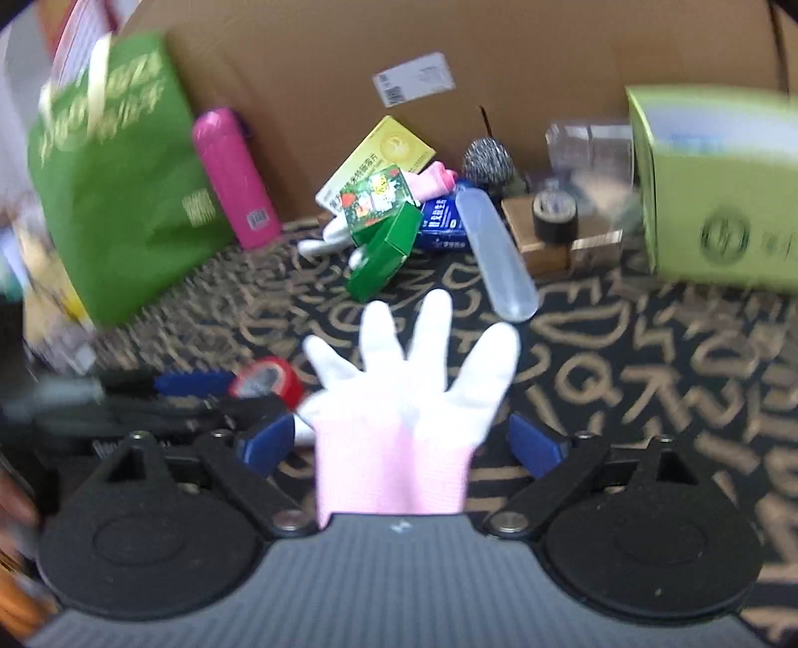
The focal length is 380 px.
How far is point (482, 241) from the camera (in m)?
0.26
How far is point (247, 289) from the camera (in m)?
0.38
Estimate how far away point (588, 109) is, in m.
0.28
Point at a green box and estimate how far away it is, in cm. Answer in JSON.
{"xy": [375, 199], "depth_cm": 31.7}
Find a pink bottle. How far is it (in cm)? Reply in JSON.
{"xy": [220, 145], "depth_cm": 40.1}
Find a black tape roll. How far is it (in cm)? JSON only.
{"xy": [555, 219], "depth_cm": 21.4}
